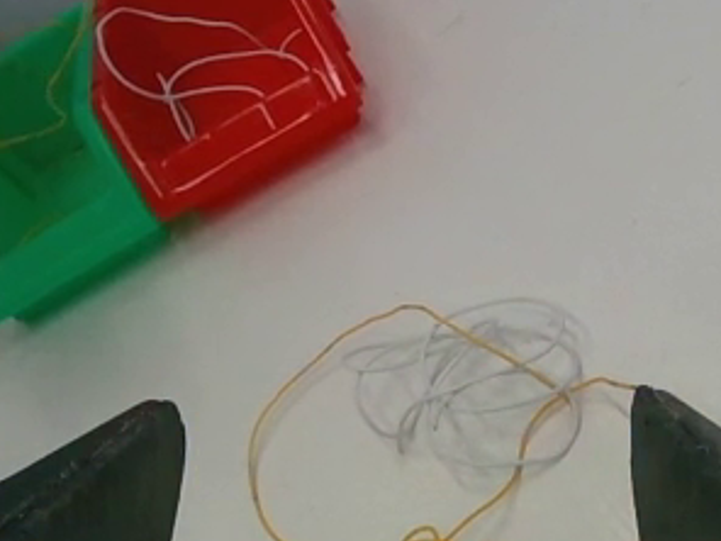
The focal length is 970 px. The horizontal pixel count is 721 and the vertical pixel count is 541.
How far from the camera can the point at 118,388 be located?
46.2 cm

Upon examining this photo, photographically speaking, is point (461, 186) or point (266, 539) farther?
point (461, 186)

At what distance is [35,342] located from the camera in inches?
20.75

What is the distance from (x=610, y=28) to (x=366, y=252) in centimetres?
15.6

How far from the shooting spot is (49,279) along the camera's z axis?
1.666ft

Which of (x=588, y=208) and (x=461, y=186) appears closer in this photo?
(x=588, y=208)

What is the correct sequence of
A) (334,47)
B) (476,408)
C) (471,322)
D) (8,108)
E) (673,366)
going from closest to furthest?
(673,366), (476,408), (471,322), (334,47), (8,108)

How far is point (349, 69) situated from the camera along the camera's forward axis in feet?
1.61

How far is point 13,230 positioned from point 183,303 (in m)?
0.16

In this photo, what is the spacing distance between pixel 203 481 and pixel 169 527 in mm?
257

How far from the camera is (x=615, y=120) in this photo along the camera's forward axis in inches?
15.91

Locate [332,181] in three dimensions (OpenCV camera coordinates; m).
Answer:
(-0.013, -0.044, 0.480)

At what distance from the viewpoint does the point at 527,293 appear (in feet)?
1.21

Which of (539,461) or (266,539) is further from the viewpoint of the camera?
(266,539)

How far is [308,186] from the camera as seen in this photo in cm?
48.8

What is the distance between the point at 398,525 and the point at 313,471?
4.9cm

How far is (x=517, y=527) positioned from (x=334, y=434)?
92mm

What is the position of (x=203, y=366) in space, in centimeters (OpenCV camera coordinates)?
(-7.0, 4.3, 43.9)

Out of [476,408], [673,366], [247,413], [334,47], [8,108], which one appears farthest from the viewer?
[8,108]

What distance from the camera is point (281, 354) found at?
41.7 centimetres

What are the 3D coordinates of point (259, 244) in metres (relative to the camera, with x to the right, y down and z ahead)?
(-0.049, -0.012, 0.478)

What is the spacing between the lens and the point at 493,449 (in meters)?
0.33

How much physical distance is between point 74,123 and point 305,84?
20.5 cm
